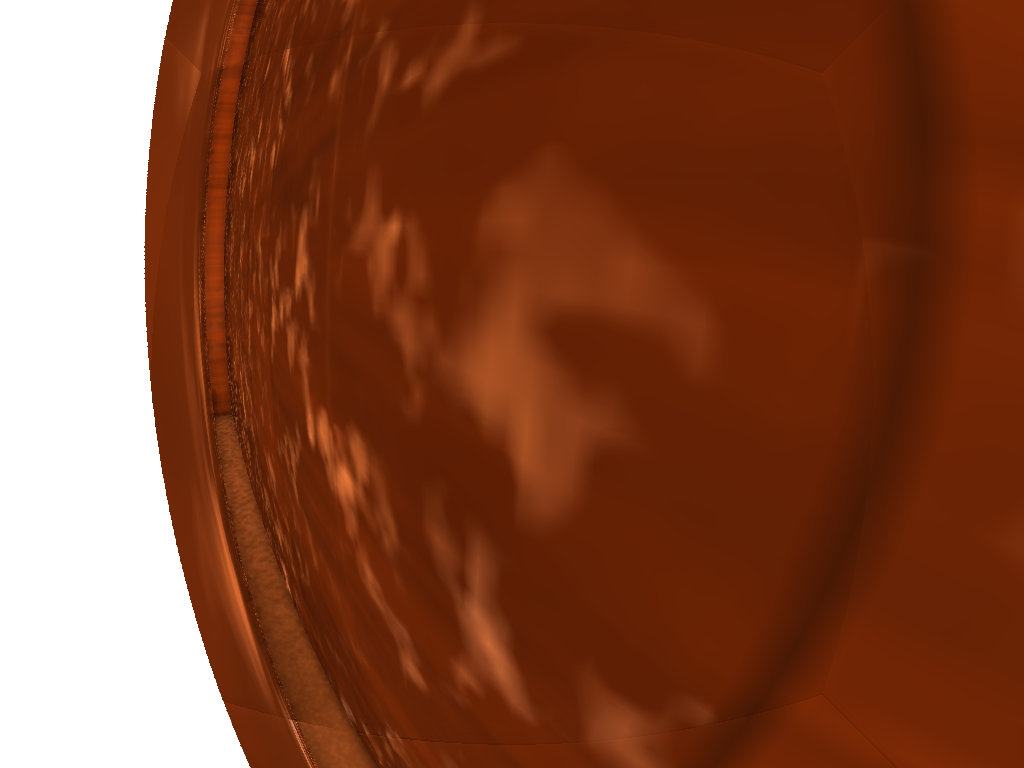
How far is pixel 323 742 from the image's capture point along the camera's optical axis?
498mm

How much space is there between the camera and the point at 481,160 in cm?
12.8

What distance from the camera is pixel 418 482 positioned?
186 millimetres

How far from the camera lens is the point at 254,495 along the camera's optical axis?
3.690ft

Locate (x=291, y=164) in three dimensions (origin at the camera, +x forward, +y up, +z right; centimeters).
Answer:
(35.7, 20.2, -20.3)

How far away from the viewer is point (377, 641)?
0.289m

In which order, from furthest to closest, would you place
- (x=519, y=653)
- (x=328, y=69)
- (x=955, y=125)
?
(x=328, y=69)
(x=519, y=653)
(x=955, y=125)

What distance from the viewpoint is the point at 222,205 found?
144.1 cm

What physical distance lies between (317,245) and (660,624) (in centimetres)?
29.4

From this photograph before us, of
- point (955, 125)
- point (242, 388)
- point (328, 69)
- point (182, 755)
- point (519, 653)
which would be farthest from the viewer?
point (242, 388)

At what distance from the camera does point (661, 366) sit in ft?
0.290

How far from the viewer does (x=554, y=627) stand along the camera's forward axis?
0.407 feet

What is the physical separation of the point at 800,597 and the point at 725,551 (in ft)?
0.060

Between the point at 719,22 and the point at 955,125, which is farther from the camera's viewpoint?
the point at 719,22

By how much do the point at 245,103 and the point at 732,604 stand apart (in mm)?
1383

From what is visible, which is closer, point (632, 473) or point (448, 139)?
point (632, 473)

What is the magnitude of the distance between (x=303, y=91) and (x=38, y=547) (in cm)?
126.4

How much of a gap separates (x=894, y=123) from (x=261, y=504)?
115.9 cm

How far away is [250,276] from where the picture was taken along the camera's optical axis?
653 mm

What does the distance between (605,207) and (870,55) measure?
0.210ft

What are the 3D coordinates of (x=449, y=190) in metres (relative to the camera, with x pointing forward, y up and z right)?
(0.144, 0.065, -0.021)

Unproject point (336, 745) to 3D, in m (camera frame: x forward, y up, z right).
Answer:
(0.498, -0.536, -0.260)

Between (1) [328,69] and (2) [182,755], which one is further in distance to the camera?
(2) [182,755]
